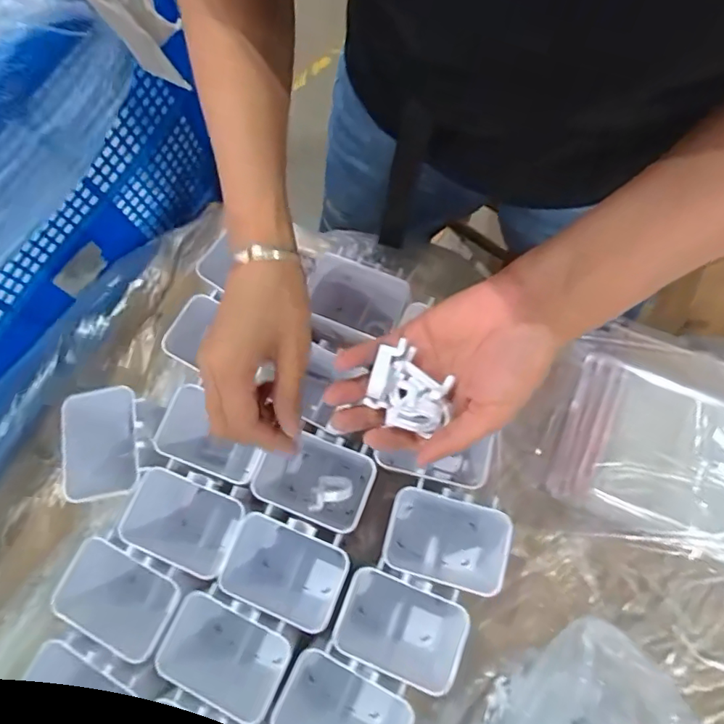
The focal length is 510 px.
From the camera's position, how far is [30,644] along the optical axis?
1.484ft

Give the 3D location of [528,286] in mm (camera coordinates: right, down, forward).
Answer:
(90, -41, 275)

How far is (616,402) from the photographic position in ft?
1.668

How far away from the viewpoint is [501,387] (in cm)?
27.2

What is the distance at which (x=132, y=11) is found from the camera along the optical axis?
1.560ft

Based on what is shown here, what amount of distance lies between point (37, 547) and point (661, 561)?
0.586 meters

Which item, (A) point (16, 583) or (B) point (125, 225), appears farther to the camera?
(B) point (125, 225)

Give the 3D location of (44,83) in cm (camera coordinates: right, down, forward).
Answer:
(-30.1, -26.5, 48.2)

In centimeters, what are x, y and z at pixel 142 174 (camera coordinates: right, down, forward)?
(-27.8, -23.8, 64.4)

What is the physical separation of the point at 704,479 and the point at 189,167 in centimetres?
72.6

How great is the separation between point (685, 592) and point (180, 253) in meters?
0.596

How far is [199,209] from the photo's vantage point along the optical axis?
0.775 meters

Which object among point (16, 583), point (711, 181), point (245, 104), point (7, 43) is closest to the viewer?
point (711, 181)

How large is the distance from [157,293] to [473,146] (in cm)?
35.8

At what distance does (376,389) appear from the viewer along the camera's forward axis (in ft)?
0.982

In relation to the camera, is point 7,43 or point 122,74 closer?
point 7,43

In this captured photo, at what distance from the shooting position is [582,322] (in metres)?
0.268

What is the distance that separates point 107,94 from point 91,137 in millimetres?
49

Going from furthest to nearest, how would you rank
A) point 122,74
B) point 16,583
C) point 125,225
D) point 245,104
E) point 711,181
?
point 125,225 → point 122,74 → point 16,583 → point 245,104 → point 711,181

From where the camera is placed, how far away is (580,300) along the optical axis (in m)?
0.266

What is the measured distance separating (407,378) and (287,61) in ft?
0.746

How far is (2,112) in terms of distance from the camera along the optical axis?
461 millimetres
